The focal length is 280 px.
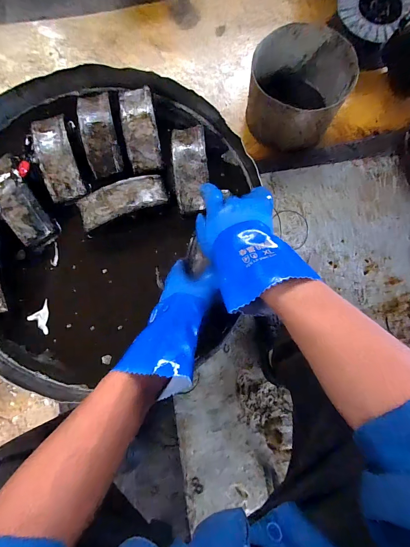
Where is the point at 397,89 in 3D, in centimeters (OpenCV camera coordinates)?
(64.8, -61.9, 95.1)

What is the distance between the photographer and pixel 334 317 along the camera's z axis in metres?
0.272

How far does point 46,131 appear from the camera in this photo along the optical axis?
1.656 ft

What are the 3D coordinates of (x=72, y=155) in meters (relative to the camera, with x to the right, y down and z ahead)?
(-0.233, -0.209, 0.499)

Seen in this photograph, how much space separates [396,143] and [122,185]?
2.931ft

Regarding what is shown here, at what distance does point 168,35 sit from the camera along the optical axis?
99.2 centimetres

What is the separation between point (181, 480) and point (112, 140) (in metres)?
0.853

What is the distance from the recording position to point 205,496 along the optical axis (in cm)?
77.3

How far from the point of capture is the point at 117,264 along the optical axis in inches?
25.83

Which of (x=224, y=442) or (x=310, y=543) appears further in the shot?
(x=224, y=442)

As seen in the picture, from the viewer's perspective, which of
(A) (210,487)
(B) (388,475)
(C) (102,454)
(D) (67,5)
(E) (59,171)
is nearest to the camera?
(B) (388,475)

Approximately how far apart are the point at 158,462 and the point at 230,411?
0.239 m

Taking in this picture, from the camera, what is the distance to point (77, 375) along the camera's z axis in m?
0.563

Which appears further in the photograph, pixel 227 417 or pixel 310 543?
pixel 227 417

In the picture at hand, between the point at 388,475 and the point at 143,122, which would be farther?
the point at 143,122

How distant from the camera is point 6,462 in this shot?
345 mm

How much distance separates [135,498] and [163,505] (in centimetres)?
8.3

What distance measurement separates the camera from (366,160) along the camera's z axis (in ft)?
2.891

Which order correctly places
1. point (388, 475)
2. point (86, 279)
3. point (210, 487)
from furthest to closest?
point (210, 487)
point (86, 279)
point (388, 475)

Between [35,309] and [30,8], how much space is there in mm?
1260

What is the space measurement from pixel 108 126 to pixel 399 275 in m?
0.908

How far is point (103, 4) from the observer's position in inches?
43.22

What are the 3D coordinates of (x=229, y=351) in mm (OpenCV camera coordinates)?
(71, 225, 812)
